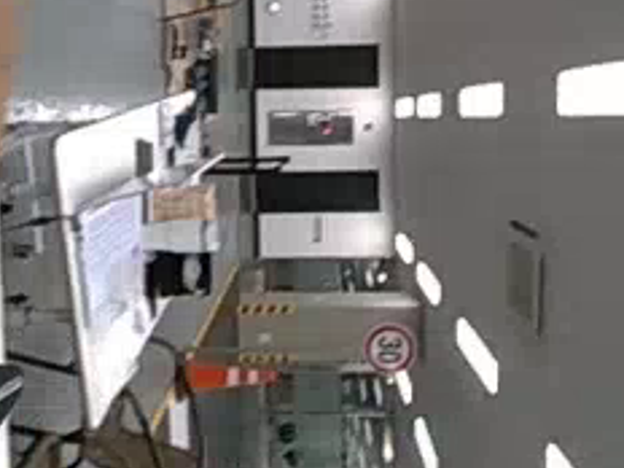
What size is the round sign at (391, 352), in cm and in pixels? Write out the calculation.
Real size ≈ 42.4 cm
Edges: (391, 324), (391, 372)
Apparent size = 372 − 324 = 48 px
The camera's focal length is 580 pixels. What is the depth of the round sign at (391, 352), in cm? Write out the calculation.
Distance from the camera = focal length × real size / apparent size = 580 × 42.4 / 48 = 512.3 cm
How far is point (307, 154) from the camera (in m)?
10.581
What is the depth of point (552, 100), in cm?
379.1
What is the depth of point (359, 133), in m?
10.454
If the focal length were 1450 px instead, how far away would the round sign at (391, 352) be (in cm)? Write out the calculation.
Distance from the camera = focal length × real size / apparent size = 1450 × 42.4 / 48 = 1280.8 cm
